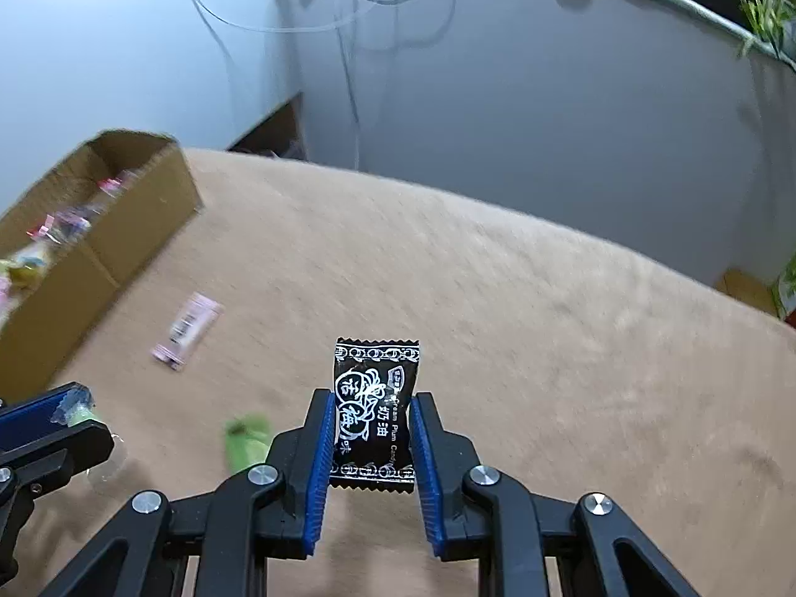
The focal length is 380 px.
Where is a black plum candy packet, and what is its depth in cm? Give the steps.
Pixel: (374, 405)
Edge pixels: (371, 490), (377, 340)
Size in the image = √((377 - 371)² + (490 - 340)²) = 150 px
Actual size ≈ 4.9 cm
Depth = focal length × actual size / size in the image = 380 × 4.9 / 150 = 12.4 cm
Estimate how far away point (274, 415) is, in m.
0.181
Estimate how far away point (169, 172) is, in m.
0.235
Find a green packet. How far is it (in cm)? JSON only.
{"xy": [245, 442], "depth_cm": 17.0}
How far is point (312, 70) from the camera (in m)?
0.643
